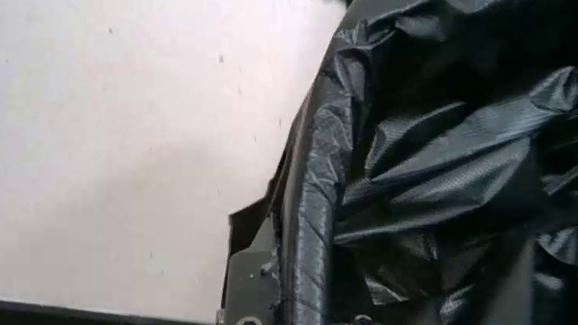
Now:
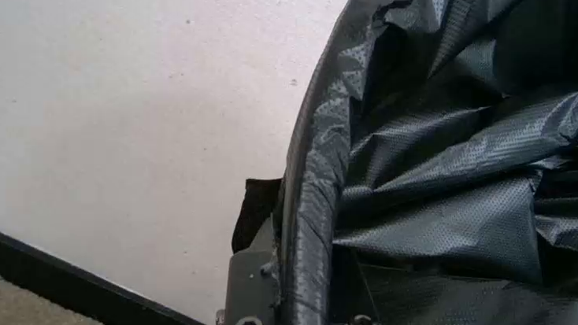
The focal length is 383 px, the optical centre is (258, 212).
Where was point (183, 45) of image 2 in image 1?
[110, 55]
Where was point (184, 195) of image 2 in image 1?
[139, 200]
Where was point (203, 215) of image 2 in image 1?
[160, 214]
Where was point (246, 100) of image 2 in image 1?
[180, 90]
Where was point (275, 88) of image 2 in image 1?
[204, 71]
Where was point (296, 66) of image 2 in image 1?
[220, 45]
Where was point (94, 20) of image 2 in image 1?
[20, 55]
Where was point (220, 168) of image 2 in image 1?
[168, 163]
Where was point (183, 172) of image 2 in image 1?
[133, 178]
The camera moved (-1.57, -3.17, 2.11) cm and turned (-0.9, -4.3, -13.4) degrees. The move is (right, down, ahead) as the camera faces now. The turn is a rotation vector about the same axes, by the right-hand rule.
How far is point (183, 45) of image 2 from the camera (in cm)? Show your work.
Same point in image 1: (110, 55)
Lens distortion: small, but non-square pixels can throw off triangulation
Depth by eye ≈ 37.3 cm
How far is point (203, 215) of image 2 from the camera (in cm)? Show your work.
Same point in image 1: (160, 214)
Lens distortion: small
Corrected for the turn = (160, 214) rotated by (0.9, 4.3, 13.4) degrees = (193, 189)
Parallax in y = 189 - 215 = -26 px
Pixels from centre = 189 - 212 = -23 px
Depth = (focal length · move down - pixels from centre · move ahead) / parallax = (383 · (-3.17) - (-23) · 2.11) / (-26) = (-1214.11 - (-48.53)) / (-26) = -1165.58 / (-26) = 44.8 cm
